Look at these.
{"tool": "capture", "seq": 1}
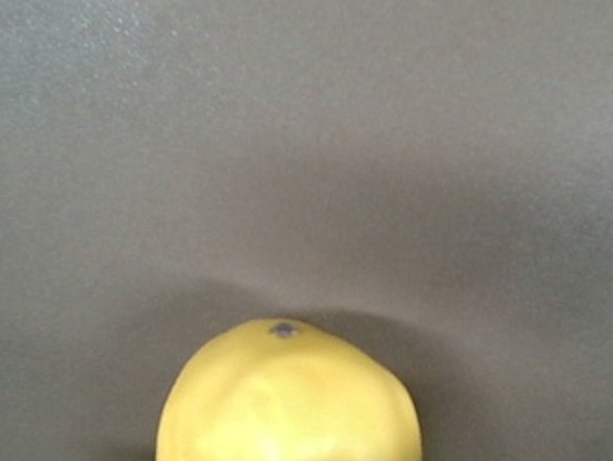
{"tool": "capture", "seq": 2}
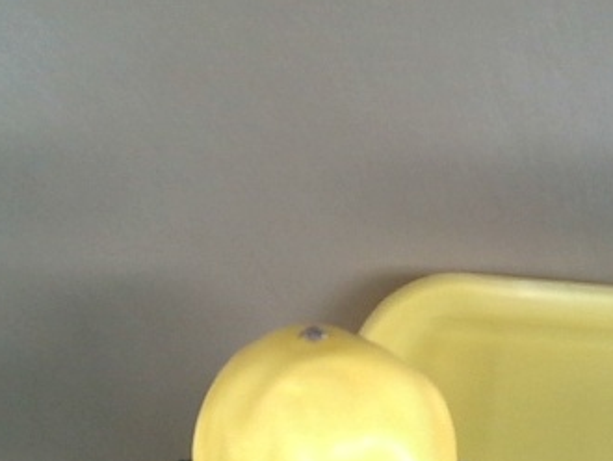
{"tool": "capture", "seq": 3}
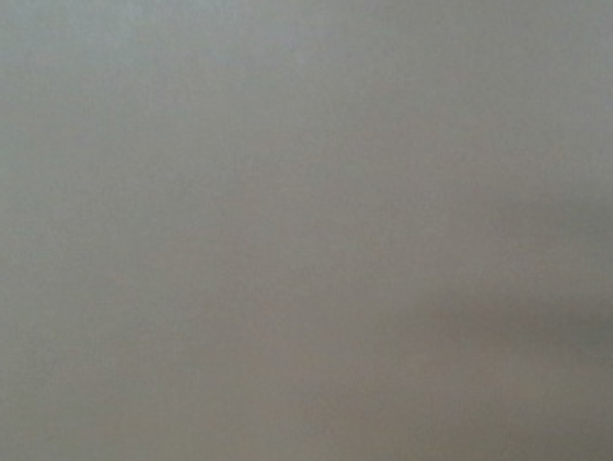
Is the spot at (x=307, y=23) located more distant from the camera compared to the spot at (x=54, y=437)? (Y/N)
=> N
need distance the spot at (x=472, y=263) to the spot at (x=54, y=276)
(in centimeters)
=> 38 centimeters
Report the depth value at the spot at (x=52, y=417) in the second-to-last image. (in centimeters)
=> 27 centimeters
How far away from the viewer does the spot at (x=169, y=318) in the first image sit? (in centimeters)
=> 17 centimeters
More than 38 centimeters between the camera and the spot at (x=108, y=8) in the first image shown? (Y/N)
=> N
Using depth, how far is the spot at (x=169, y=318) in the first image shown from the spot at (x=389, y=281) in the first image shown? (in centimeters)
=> 5 centimeters
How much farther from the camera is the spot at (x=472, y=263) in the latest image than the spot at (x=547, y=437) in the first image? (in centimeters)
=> 47 centimeters
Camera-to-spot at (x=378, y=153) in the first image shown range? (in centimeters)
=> 16 centimeters
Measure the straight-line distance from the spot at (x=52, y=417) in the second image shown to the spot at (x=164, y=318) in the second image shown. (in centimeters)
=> 6 centimeters
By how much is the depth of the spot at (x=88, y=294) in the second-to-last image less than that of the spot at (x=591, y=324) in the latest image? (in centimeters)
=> 36 centimeters
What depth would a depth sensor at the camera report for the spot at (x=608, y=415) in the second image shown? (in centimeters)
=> 27 centimeters
